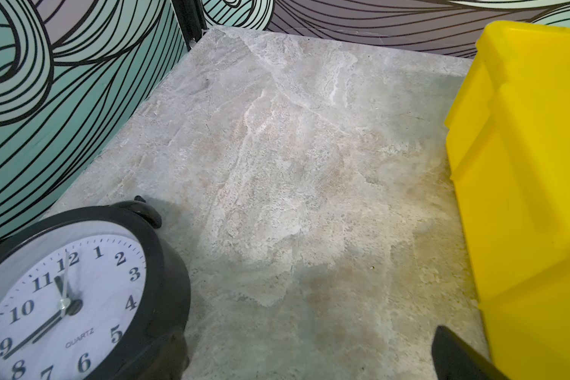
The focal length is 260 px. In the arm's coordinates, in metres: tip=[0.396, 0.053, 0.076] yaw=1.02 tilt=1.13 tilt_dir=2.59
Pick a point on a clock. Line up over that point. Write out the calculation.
Clock: at (70, 307)
Going straight down, the gripper lands at: (305, 362)
Error right in the picture ~ -0.122 m
Error up in the picture ~ 0.020 m
Picture right, in the arm's axes = (cos(yaw), sin(yaw)) = (cos(1.02), sin(1.02)) = (0.523, 0.852)
Picture up, in the arm's axes = (-sin(yaw), cos(yaw)) = (-0.852, 0.523)
Move = error right * picture right + error up * picture up = -0.122 * (0.523, 0.852) + 0.020 * (-0.852, 0.523) = (-0.081, -0.093) m
Goal = tip + move = (0.396, 0.053) + (-0.081, -0.093) = (0.315, -0.040) m
Length of the move = sqrt((-0.081)**2 + (-0.093)**2) = 0.123 m
Lined up before moving (within 0.02 m)? 0.123 >= 0.02, so no
